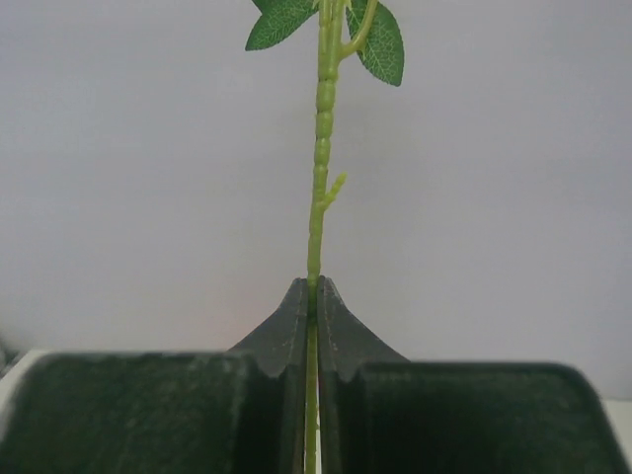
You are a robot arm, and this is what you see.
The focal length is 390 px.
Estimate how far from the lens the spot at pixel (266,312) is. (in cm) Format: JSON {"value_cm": 61.6}
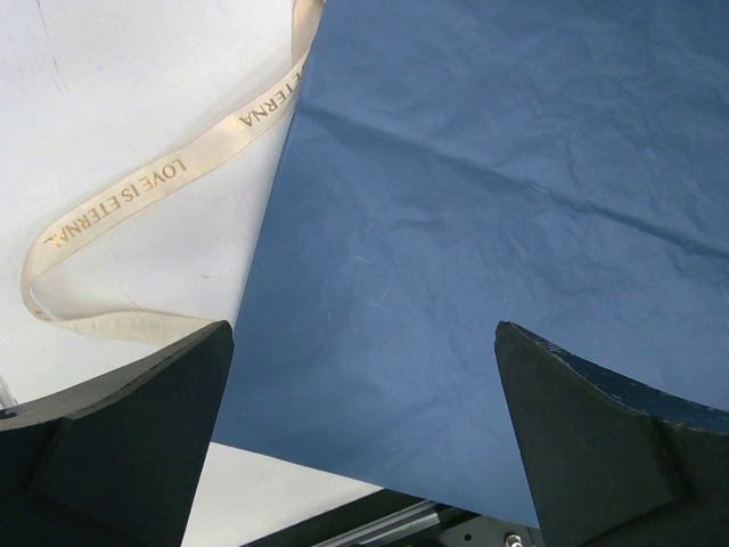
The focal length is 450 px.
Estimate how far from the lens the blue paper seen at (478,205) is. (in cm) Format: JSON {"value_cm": 33.6}
